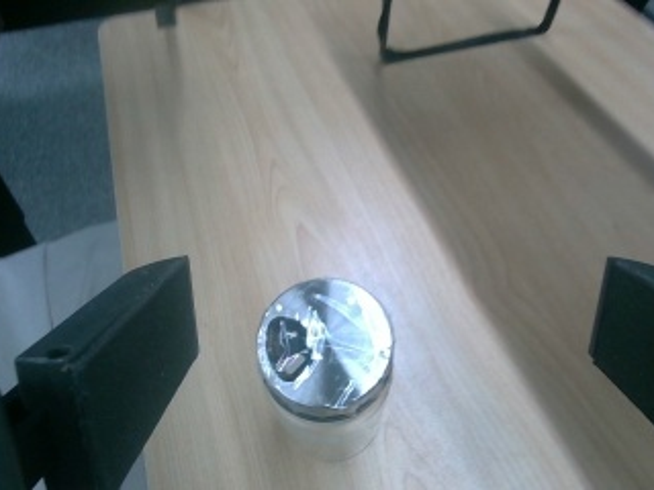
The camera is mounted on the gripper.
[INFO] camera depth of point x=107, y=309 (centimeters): 7.5
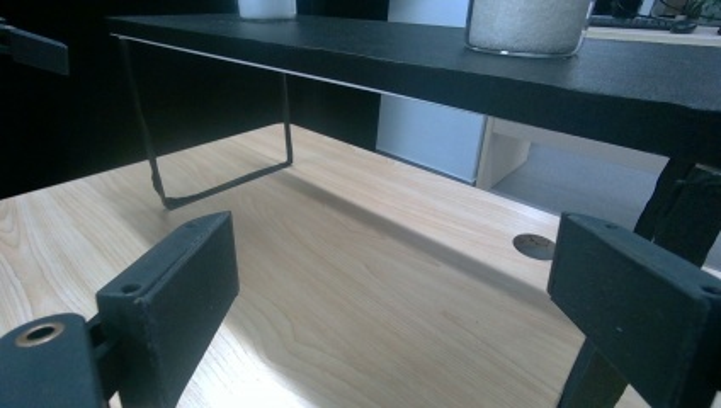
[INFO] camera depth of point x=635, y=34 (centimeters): 129.2
